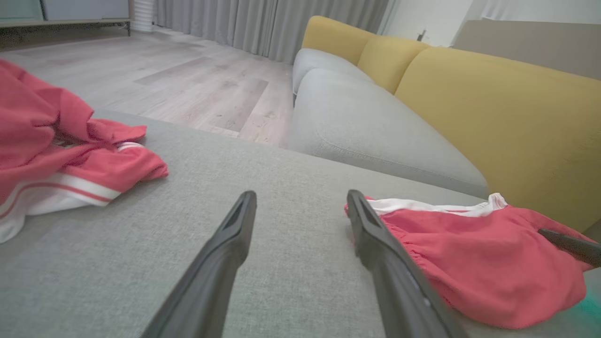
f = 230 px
Between the shorts at x=478, y=262 and pixel x=198, y=265, the object deeper in the scene is the shorts at x=478, y=262.
Out of pixel x=226, y=102 and pixel x=148, y=20, closest to the camera is pixel x=226, y=102.
Comparing how far pixel x=552, y=35 and pixel x=112, y=60 are from the camera, the farther is pixel x=112, y=60.
Pixel x=533, y=34 sits 0.99 m from the camera.
Relative to the camera, pixel x=249, y=34 sits at a depth of 3.14 m.
The direct distance between pixel x=148, y=20 and the shorts at x=478, y=262 works out to 3.47 m.
The distance separating pixel x=198, y=265 and pixel x=226, y=102 is roughly 1.57 m.
